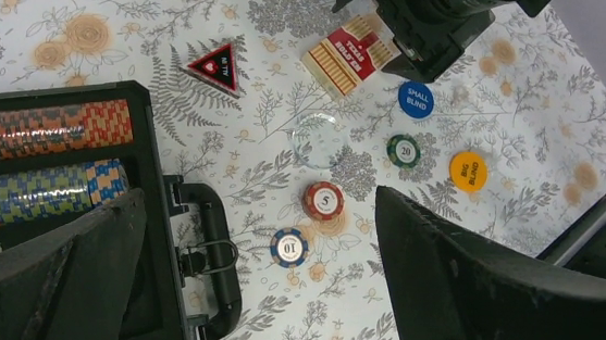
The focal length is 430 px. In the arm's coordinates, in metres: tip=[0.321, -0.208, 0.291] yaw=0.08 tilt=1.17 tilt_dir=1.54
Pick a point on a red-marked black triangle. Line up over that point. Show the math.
Red-marked black triangle: pixel (215, 67)
Where the gripper would land: (186, 245)
Error right in the image ≈ 0.022 m
Error up in the image ≈ 0.183 m
Image right, in the arm's axes = (cos(yaw), sin(yaw)) = (cos(0.08), sin(0.08)) = (0.997, 0.080)
Image up, in the arm's axes = (-sin(yaw), cos(yaw)) = (-0.080, 0.997)
Move = error right × image right + error up × image up = 0.022 × (0.997, 0.080) + 0.183 × (-0.080, 0.997) = (0.007, 0.184) m
Target = tip + move = (0.321, -0.208) + (0.007, 0.184) = (0.328, -0.024) m
Distance to move = √(0.007² + 0.184²) = 0.184 m
Lined up before the move (within 0.02 m)? 0.184 ≥ 0.02, so no
